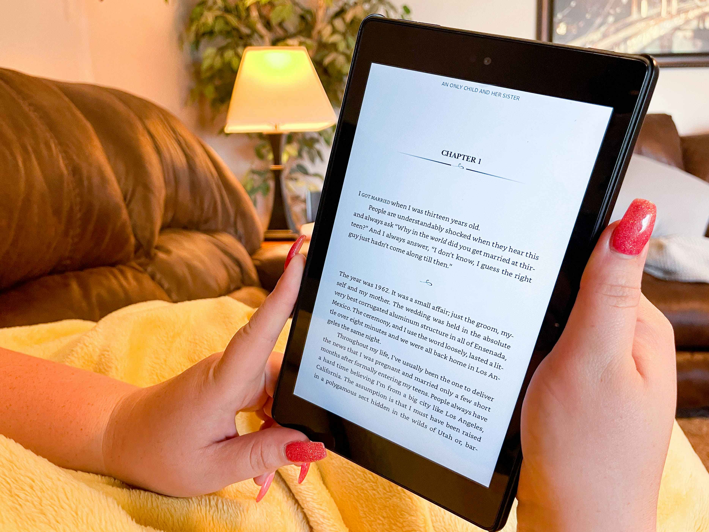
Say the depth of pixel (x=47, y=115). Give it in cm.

The distance between the lens and pixel (x=47, y=115) is 122.8 cm.

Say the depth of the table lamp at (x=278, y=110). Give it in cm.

The distance between the lens and the table lamp at (x=278, y=110) is 228.9 cm.

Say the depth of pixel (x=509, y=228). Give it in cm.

The distance between the lens and pixel (x=509, y=228) is 61.1 cm.

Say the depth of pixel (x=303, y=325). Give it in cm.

The distance between the lens and pixel (x=303, y=325) is 72.9 cm.

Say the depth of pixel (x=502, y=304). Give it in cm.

The distance between the lens and pixel (x=502, y=304) is 62.2 cm.

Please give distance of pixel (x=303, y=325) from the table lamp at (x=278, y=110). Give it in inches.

Measured point to point, pixel (x=303, y=325) and the table lamp at (x=278, y=110) are 65.3 in apart.

